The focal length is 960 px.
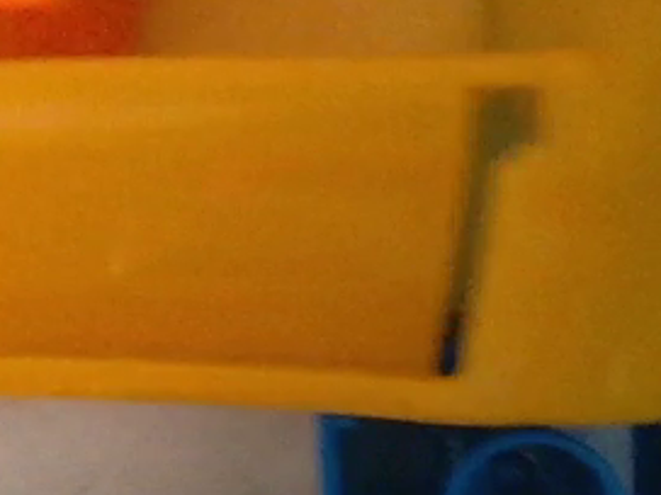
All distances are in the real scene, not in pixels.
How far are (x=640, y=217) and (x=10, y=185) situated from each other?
33 millimetres

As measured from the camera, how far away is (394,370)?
6.1cm

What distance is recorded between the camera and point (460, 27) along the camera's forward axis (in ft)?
0.300

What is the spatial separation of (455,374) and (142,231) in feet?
0.069

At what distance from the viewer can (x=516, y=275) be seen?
5.2 centimetres

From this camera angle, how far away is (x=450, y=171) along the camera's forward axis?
5.1 cm

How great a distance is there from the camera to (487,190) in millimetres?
51

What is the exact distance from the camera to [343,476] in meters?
0.076

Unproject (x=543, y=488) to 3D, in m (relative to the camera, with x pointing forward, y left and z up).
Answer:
(0.081, -0.018, -0.021)

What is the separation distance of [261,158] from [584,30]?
17mm

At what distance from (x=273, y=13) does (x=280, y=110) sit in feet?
0.147

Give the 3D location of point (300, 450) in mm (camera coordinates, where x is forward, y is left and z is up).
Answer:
(94, 3, -20)

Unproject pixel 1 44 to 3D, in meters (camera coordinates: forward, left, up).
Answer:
(0.079, 0.027, 0.017)

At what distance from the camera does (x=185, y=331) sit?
2.36 inches

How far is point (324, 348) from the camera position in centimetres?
6.0

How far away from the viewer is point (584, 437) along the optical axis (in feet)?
0.296

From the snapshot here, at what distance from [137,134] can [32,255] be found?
0.038 feet

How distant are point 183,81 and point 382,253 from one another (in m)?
0.015
